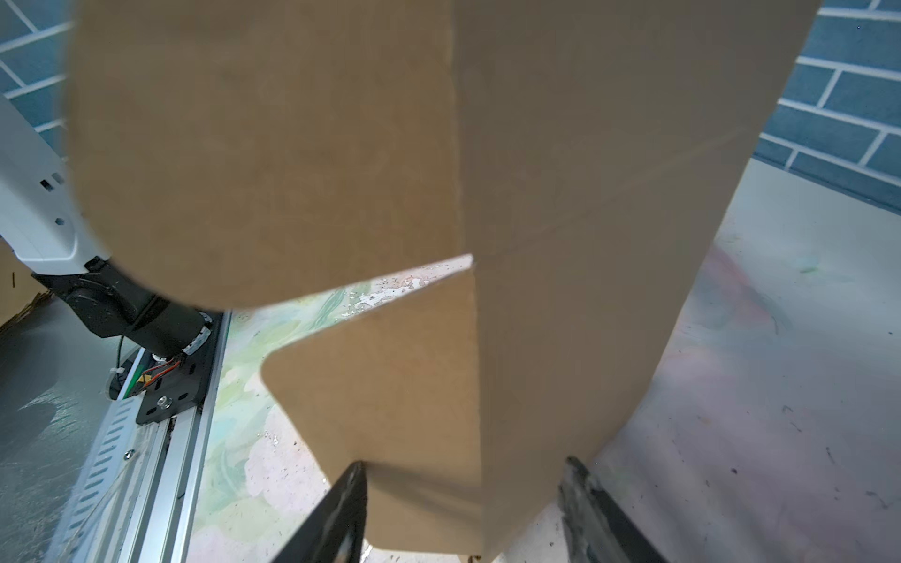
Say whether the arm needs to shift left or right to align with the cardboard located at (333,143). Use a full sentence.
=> Compared with the jaws, the cardboard located at (333,143) is off to the left.
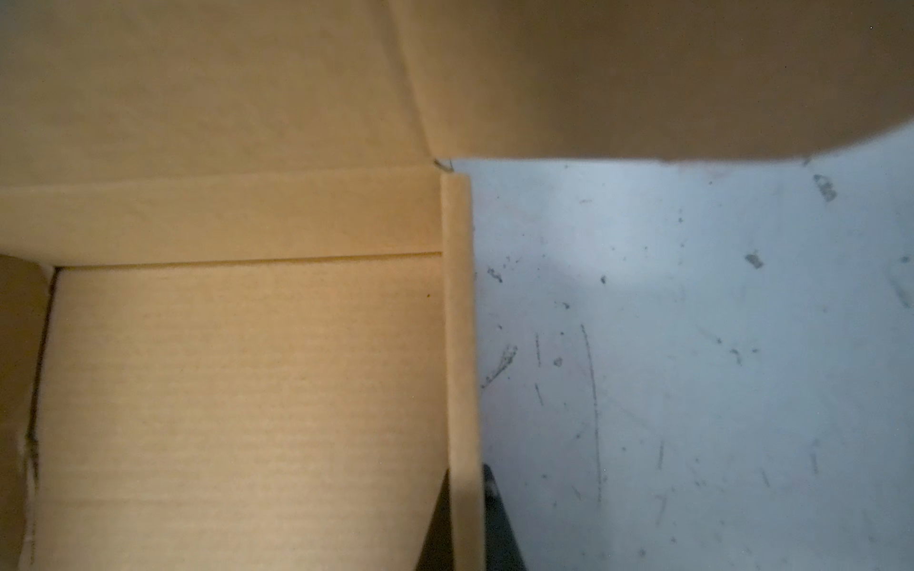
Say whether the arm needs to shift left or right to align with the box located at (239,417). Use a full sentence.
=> Compared with the jaws, the box located at (239,417) is off to the left.
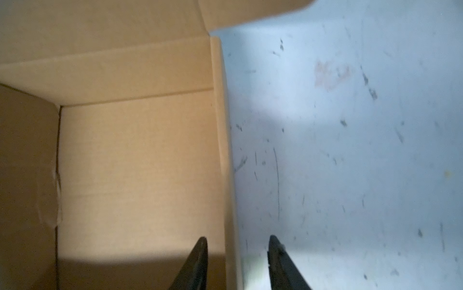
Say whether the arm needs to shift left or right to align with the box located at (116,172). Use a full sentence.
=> Compared with the jaws, the box located at (116,172) is off to the left.
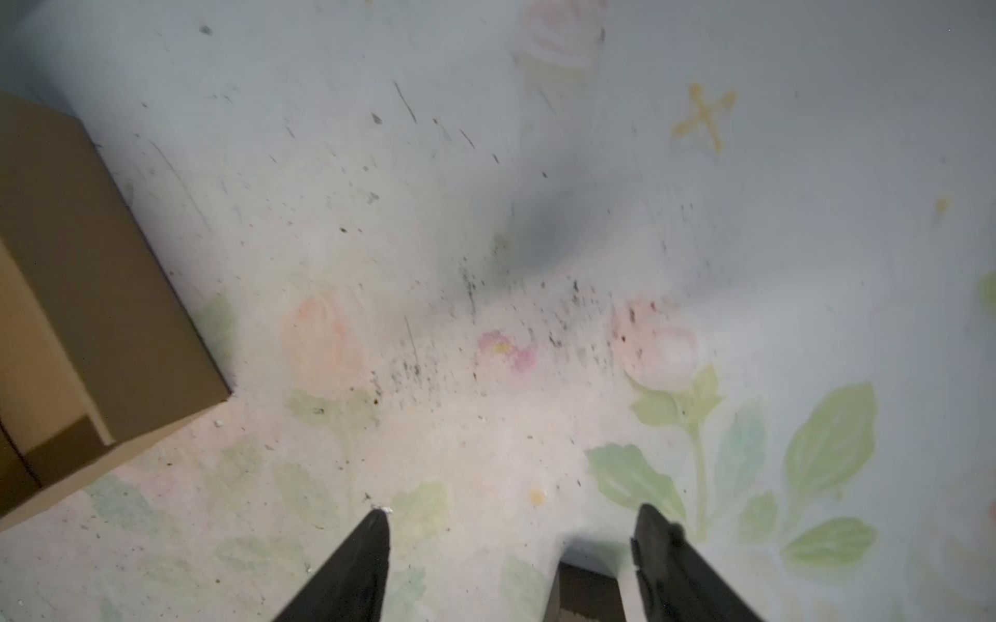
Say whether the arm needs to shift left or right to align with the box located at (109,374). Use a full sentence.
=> Compared with the jaws, the box located at (109,374) is off to the left.
